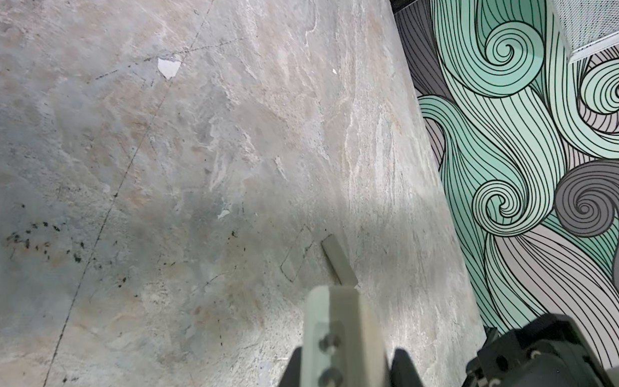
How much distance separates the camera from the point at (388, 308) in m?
about 0.408 m
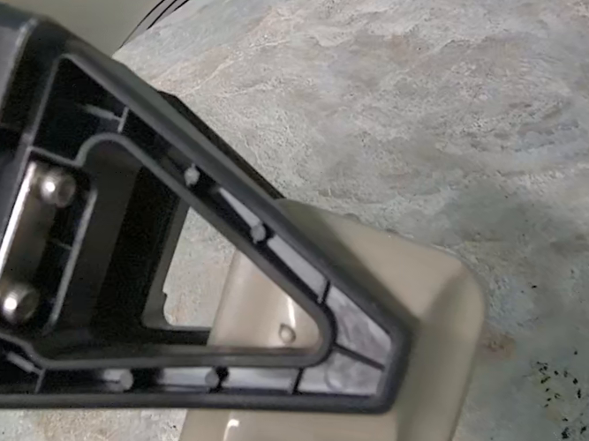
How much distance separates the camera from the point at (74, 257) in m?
about 0.108 m
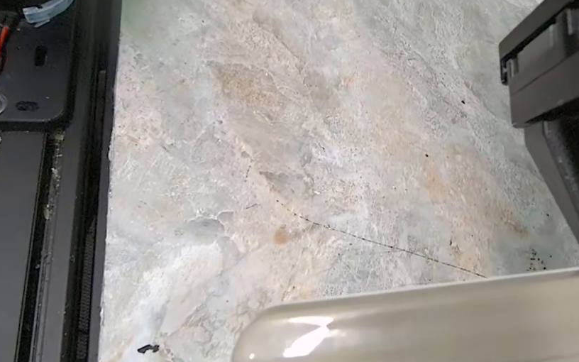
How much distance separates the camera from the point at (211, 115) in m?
about 0.346 m
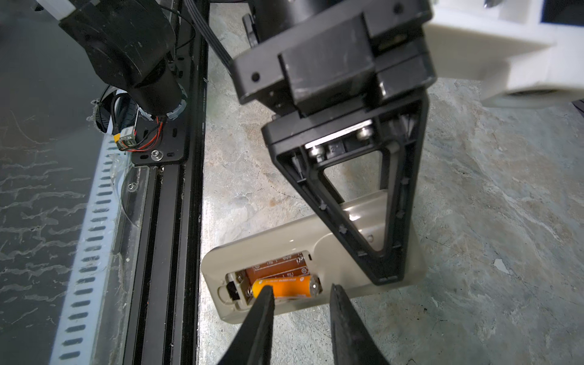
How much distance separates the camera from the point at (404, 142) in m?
about 0.081 m
